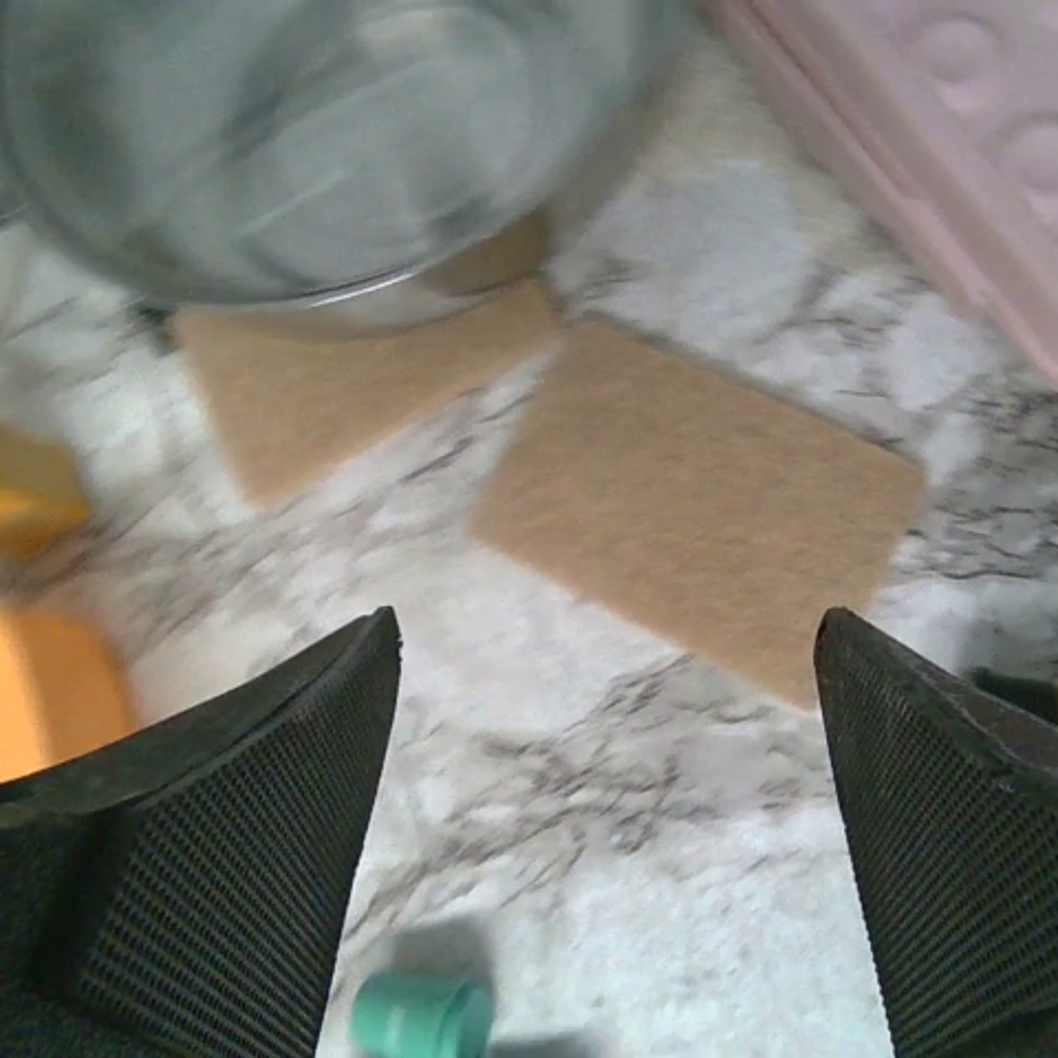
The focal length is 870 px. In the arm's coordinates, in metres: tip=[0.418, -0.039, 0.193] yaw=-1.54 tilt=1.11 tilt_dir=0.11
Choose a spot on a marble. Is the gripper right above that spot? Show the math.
Marble: at (607, 825)
Where the gripper would land: (683, 690)
Error right in the picture: about -0.030 m
Error up in the picture: about -0.049 m
Picture right, in the arm's axes = (cos(yaw), sin(yaw)) = (cos(-1.54), sin(-1.54)) = (0.031, -1.000)
Picture up, in the arm's axes = (-sin(yaw), cos(yaw)) = (1.000, 0.031)
Move = error right * picture right + error up * picture up = -0.030 * (0.031, -1.000) + (-0.049) * (1.000, 0.031) = (-0.050, 0.028) m
Goal = tip + move = (0.418, -0.039) + (-0.050, 0.028) = (0.368, -0.011) m
Length of the move = sqrt((-0.050)^2 + 0.028^2) = 0.057 m
Lined up (within 0.02 m)? 0.057 >= 0.02, so no
